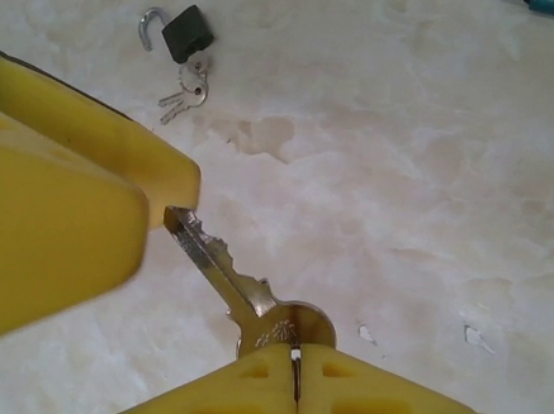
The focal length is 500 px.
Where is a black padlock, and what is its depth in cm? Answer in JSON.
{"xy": [189, 33], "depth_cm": 33.5}
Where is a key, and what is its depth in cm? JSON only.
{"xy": [268, 320], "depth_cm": 9.5}
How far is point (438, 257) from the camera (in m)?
0.248
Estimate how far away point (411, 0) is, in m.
0.288
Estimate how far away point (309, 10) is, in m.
0.315
